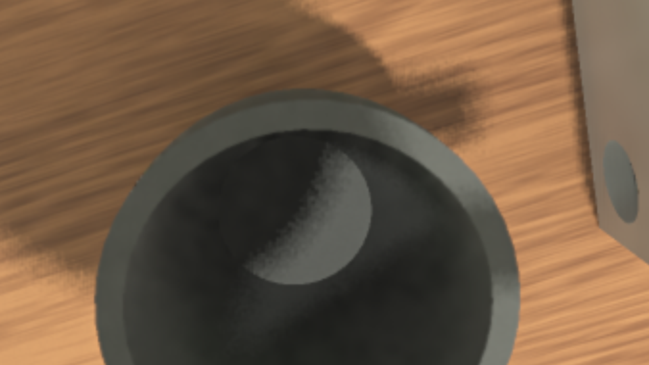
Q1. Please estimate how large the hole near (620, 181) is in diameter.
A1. 18 millimetres

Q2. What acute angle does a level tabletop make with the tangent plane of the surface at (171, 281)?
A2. 78°

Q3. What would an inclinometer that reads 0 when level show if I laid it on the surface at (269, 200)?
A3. 0°

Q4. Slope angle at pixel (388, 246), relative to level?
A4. 68°

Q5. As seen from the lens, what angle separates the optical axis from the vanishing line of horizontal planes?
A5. 76°

